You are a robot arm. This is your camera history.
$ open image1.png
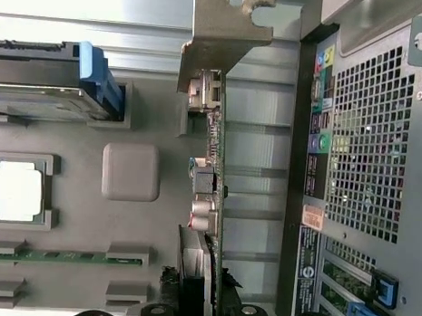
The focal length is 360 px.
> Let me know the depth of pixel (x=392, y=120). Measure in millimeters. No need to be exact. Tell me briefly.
Looks like 215 millimetres.
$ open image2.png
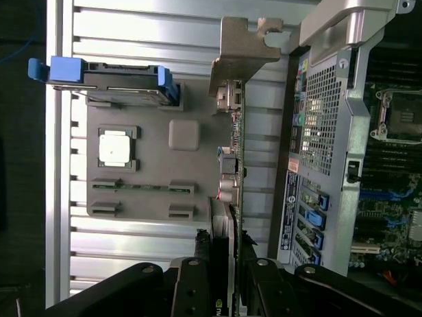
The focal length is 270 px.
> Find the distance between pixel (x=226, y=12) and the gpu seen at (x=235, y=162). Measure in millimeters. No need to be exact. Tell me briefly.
That's roughly 314 millimetres.
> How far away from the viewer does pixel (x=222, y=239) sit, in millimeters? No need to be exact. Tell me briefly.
132 millimetres, roughly.
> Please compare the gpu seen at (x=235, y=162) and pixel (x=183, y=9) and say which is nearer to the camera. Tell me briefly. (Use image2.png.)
The gpu seen at (x=235, y=162) is nearer.
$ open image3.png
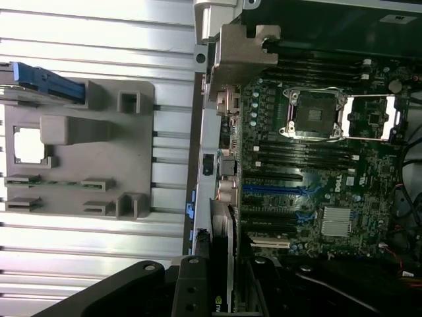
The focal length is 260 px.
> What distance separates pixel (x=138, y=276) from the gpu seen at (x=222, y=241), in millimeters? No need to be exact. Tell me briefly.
Somewhere around 52 millimetres.
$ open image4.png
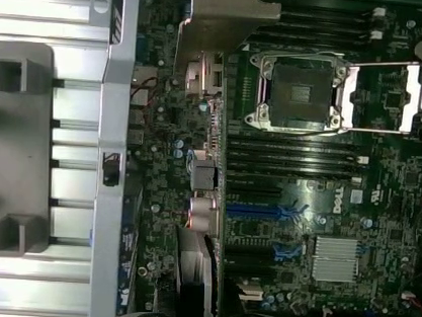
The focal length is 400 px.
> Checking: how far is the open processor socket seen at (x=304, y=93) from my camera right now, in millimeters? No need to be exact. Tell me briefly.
388 millimetres from the camera.
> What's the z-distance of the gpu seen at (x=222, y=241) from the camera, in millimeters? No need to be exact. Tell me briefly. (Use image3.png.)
132 millimetres.
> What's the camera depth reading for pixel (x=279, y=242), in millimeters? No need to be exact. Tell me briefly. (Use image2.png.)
399 millimetres from the camera.
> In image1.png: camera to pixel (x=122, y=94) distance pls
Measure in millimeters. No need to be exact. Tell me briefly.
276 millimetres.
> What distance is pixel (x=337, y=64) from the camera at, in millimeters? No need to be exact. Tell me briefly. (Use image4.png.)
The depth is 388 millimetres.
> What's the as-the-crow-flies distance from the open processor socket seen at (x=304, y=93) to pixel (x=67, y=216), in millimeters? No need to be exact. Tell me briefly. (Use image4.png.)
I'd say 263 millimetres.
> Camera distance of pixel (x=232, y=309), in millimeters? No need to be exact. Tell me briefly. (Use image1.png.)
109 millimetres from the camera.
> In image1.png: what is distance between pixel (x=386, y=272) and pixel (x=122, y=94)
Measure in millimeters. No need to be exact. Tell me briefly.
Straight line: 214 millimetres.
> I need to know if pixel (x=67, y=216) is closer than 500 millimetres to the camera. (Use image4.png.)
yes
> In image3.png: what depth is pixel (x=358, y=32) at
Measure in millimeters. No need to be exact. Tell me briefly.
It's 303 millimetres away.
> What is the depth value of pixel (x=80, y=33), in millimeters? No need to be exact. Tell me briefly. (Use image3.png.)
380 millimetres.
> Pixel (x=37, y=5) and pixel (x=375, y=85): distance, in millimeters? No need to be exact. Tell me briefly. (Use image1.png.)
That's roughly 280 millimetres.
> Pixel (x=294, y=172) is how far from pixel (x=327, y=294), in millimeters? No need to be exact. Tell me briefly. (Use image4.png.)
My estimate is 130 millimetres.
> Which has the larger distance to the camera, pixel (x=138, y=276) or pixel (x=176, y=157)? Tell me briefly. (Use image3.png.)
pixel (x=176, y=157)
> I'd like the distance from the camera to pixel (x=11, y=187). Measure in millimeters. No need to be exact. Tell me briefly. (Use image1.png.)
Somewhere near 283 millimetres.
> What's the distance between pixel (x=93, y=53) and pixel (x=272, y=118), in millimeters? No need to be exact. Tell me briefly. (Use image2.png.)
Around 274 millimetres.
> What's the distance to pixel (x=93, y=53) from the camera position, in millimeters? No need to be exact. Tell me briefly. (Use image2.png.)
I'd say 385 millimetres.
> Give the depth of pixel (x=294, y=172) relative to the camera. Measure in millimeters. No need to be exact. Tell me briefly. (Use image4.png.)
That's 394 millimetres.
